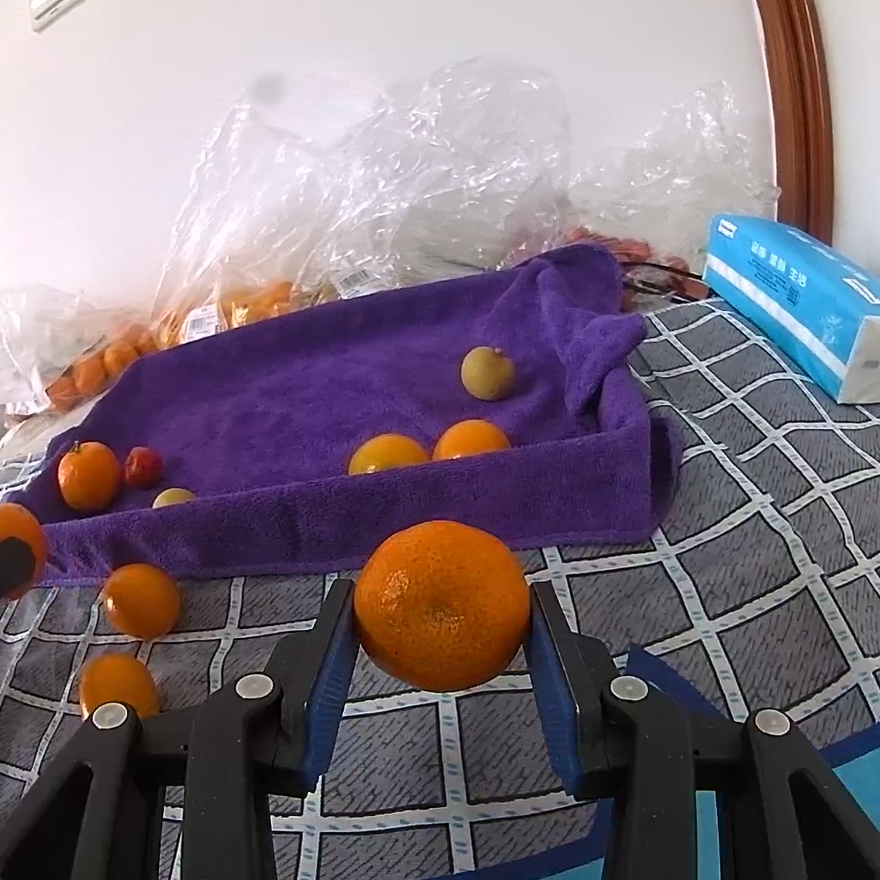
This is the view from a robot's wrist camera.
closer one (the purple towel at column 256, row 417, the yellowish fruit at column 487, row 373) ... yellowish fruit
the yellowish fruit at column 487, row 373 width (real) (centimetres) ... 2.8
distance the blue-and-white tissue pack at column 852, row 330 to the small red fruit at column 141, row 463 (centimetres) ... 38.5
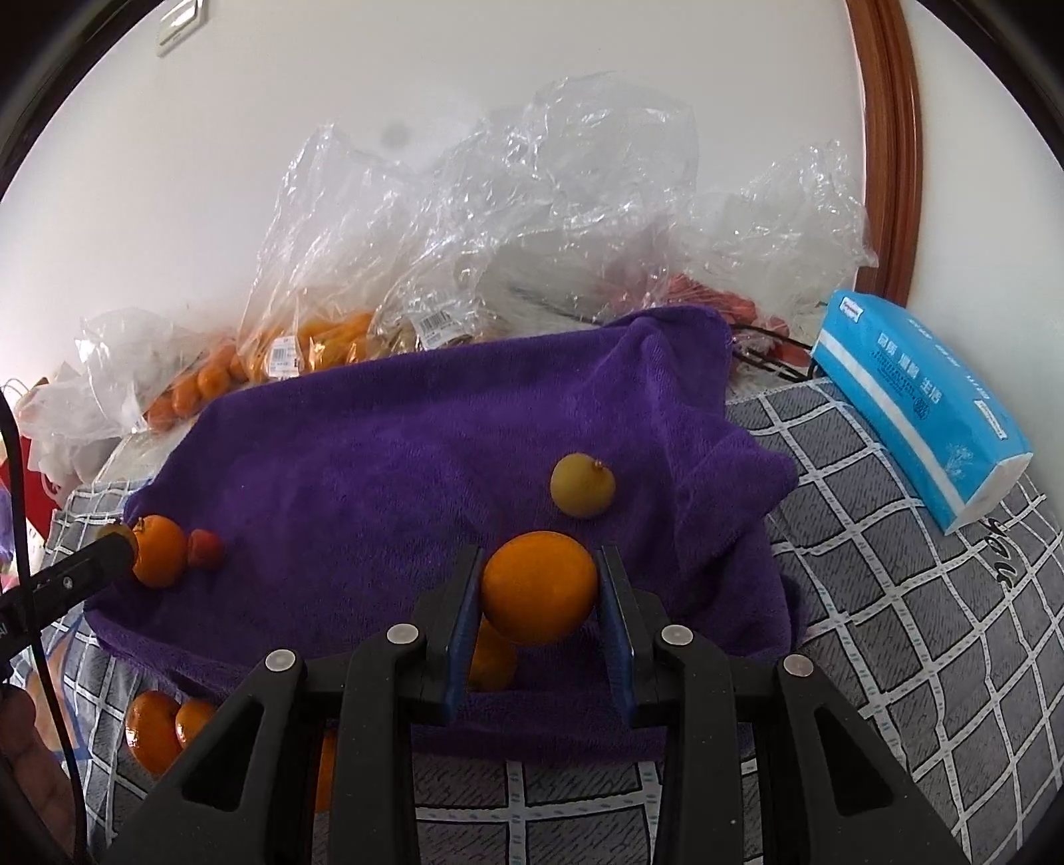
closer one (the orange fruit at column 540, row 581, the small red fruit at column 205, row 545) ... orange fruit
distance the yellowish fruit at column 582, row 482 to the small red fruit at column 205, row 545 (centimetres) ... 19.7
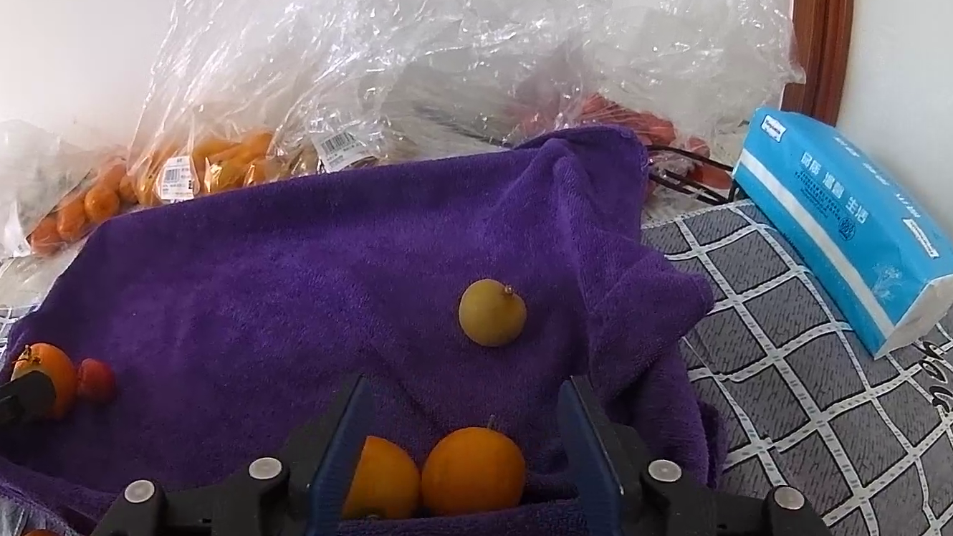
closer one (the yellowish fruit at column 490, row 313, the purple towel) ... yellowish fruit
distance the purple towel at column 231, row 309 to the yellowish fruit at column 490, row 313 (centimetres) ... 14.1
